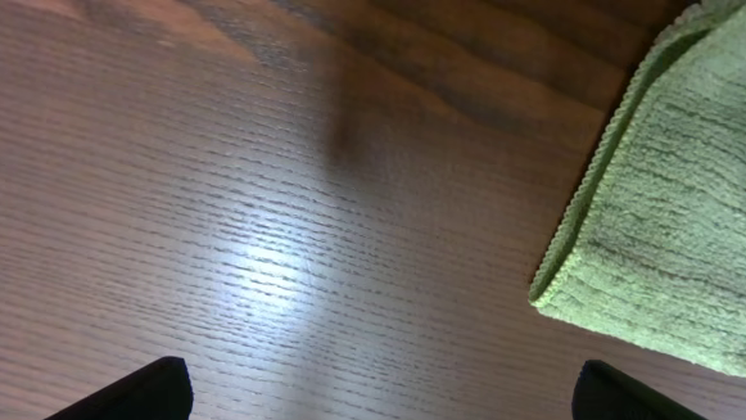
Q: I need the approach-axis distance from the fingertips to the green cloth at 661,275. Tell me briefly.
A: I'd say 59mm.
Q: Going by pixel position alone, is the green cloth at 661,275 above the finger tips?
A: Yes.
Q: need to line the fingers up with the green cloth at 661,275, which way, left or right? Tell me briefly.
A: Right!
